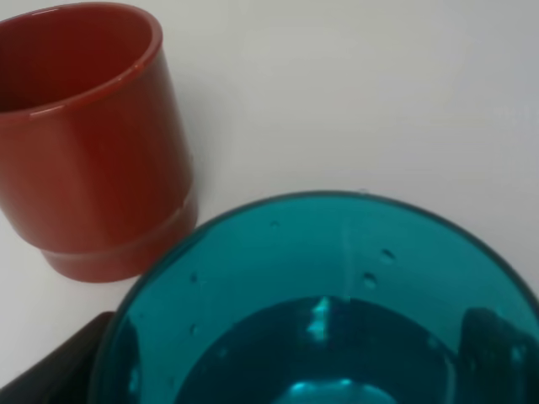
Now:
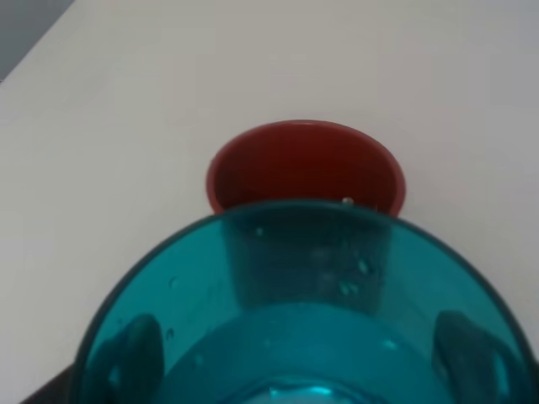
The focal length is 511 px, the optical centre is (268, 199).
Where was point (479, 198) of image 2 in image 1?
[327, 90]
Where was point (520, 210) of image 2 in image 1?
[368, 94]
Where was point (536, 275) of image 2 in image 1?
[382, 149]
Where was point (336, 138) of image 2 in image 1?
[118, 18]
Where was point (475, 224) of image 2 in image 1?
[322, 114]
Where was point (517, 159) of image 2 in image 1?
[367, 50]
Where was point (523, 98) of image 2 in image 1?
out of view
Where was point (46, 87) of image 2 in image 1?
out of view
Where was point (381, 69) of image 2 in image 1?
out of view
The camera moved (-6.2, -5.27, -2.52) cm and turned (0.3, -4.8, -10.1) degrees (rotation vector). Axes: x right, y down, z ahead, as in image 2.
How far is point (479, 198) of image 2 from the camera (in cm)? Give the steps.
In image 1: (327, 90)
Lens distortion: small
Corrected for the turn = (327, 90) rotated by (-0.3, 4.8, 10.1) degrees = (389, 107)
Parallax in y = 107 − 198 = -91 px
Pixels from centre = 107 − 199 = -92 px
Depth = (focal length × move down − pixels from centre × move ahead) / parallax = (511 × (-5.27) − (-92) × (-2.52)) / (-91) = (-2692.97 − 231.84) / (-91) = -2924.81 / (-91) = 32.1 cm
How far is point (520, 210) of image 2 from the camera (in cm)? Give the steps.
In image 1: (368, 94)
Lens distortion: small
Corrected for the turn = (368, 94) rotated by (-0.3, 4.8, 10.1) degrees = (430, 118)
Parallax in y = 118 − 210 = -92 px
Pixels from centre = 118 − 199 = -81 px
Depth = (focal length × move down − pixels from centre × move ahead) / parallax = (511 × (-5.27) − (-81) × (-2.52)) / (-92) = (-2692.97 − 204.12) / (-92) = -2897.09 / (-92) = 31.5 cm
